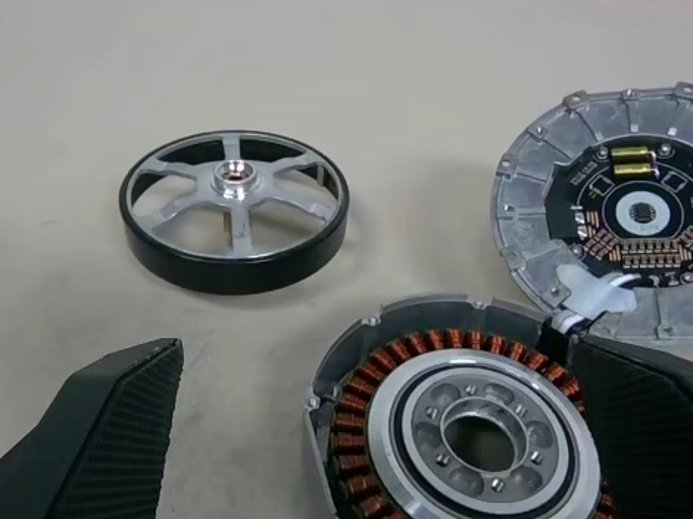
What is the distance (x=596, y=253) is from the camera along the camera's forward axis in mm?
178

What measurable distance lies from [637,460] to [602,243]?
0.108 meters

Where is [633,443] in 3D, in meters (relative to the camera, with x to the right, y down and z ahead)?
(0.041, 0.026, 0.083)

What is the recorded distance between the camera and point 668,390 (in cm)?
7.6

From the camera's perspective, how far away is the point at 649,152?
7.45 inches

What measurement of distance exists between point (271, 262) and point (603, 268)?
0.331 ft

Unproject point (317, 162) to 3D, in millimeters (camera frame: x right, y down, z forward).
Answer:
(-12, -38, 228)

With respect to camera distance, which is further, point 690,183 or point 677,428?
point 690,183

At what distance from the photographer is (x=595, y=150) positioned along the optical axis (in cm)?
19.4

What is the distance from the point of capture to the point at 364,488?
0.134 m

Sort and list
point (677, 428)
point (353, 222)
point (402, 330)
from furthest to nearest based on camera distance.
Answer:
point (353, 222) → point (402, 330) → point (677, 428)

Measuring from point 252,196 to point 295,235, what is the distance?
0.028 m

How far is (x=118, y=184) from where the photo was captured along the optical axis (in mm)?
242

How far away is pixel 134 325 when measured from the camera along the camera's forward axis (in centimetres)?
19.0

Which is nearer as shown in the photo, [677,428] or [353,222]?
[677,428]

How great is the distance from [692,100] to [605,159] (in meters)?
0.032

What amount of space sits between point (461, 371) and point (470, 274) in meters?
0.066

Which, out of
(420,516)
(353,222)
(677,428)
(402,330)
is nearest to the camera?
(677,428)

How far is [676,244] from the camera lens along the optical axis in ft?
0.574

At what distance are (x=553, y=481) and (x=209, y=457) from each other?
0.294ft

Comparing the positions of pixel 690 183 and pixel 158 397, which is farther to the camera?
pixel 690 183

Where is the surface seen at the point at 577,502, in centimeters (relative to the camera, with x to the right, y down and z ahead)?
(5.4, 5.7, 13.6)

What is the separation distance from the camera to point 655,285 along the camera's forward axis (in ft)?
0.562
